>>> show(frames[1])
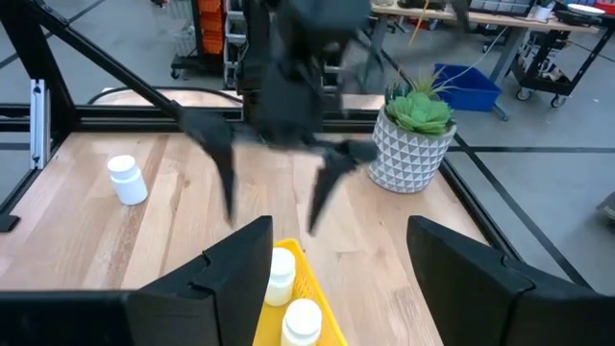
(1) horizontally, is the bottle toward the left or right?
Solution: Left.
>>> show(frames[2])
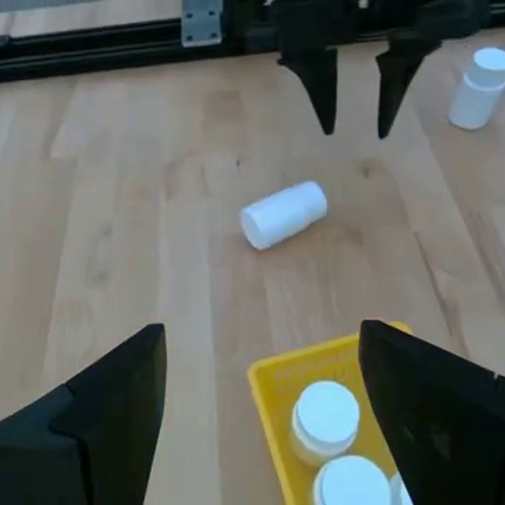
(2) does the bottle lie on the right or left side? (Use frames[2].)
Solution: Right.
